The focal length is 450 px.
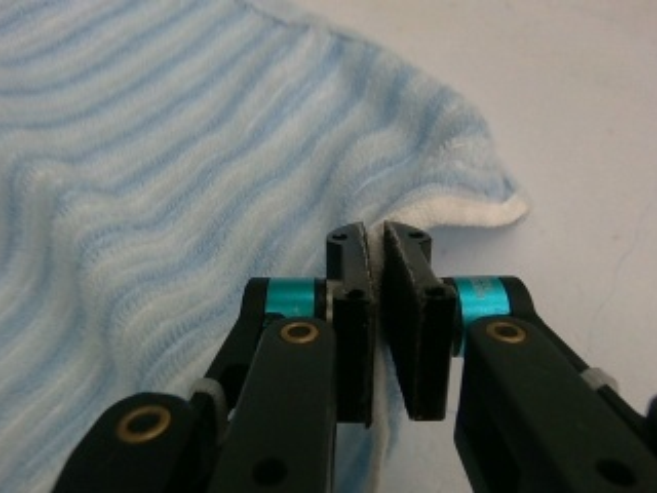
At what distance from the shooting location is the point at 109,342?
0.108 metres

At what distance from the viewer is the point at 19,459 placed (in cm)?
11.8

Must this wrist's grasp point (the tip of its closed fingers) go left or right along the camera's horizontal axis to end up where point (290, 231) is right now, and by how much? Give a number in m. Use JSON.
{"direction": "left", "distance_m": 0.020}

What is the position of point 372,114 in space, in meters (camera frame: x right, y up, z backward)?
(0.016, 0.048, -0.163)

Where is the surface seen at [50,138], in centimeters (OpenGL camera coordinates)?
(-9.9, 3.9, -15.8)

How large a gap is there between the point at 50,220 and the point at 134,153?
4.0 centimetres

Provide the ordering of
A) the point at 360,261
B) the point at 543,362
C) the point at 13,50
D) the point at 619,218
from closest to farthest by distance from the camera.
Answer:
the point at 543,362 → the point at 360,261 → the point at 619,218 → the point at 13,50

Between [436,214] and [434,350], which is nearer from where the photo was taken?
[434,350]

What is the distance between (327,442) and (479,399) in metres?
0.028

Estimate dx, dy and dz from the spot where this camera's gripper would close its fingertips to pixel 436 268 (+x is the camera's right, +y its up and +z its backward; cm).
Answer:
(2.3, 0.0, -1.8)

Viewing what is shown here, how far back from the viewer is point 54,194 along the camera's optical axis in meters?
0.134

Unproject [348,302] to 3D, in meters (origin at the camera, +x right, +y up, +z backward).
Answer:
(0.003, -0.010, -0.078)

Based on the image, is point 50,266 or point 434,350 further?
point 50,266

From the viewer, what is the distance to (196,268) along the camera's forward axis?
0.125m

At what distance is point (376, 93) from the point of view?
0.540ft

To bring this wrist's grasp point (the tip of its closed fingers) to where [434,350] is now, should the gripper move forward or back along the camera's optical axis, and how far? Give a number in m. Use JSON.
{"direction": "back", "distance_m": 0.034}

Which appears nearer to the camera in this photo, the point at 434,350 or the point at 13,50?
the point at 434,350

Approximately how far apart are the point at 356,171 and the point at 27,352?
10.6cm

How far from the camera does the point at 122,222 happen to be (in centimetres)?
13.2

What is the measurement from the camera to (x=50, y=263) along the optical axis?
0.409ft

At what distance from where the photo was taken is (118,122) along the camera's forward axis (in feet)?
0.540

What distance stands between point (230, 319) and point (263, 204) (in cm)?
4.2

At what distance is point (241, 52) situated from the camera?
0.587ft

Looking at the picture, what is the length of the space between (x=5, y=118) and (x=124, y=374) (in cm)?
11.9

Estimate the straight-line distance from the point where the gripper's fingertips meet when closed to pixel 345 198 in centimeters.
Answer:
3.3

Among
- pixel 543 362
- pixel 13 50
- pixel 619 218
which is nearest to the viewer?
pixel 543 362

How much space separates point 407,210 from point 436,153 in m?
0.030
